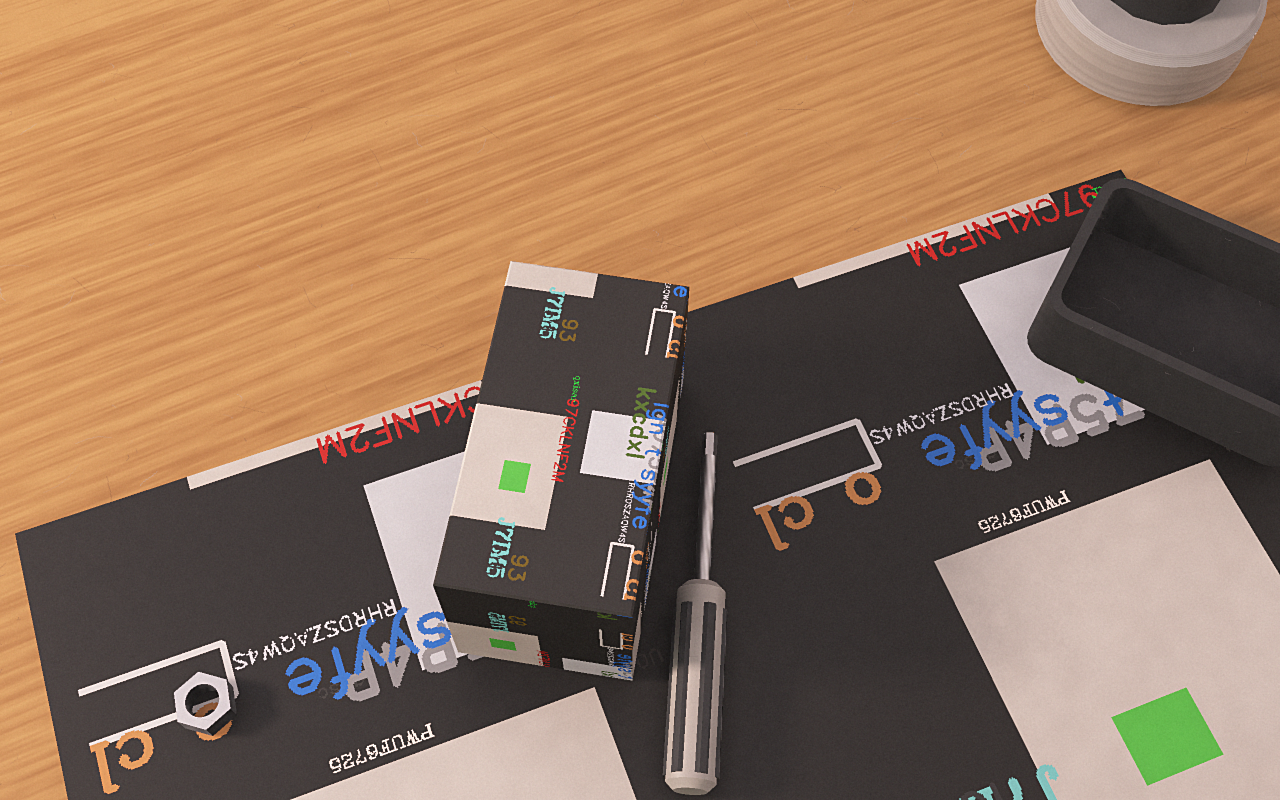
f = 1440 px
In the depth comparison of the box at (565, 471) and the spot at (386, 90), the closer one is the box at (565, 471).
The camera's distance to the nut at (194, 692) comes out to 532 millimeters.
Going straight from the screwdriver at (697, 658) to the box at (565, 471) covers 90 millimeters.
From the lens, the screwdriver at (697, 658) is about 525 millimeters away.
Relative to the camera, the spot at (1170, 316) is deeper than the spot at (571, 644) by 98 millimeters.
